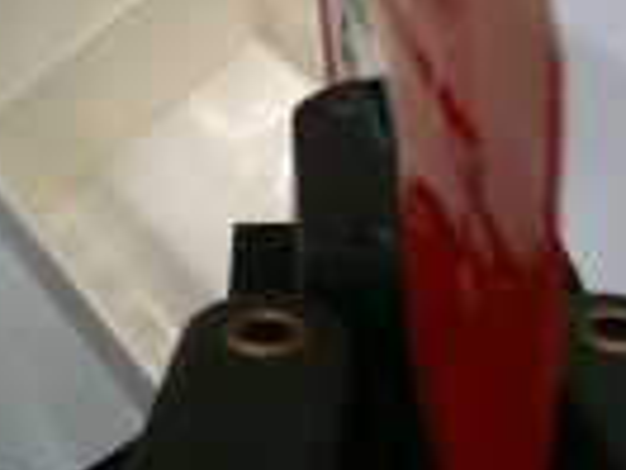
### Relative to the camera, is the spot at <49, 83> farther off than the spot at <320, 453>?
yes

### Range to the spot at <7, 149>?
0.389 meters

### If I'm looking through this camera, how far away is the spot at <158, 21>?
0.399 meters

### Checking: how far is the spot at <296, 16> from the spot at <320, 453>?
0.369 meters

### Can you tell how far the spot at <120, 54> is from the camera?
0.396 meters

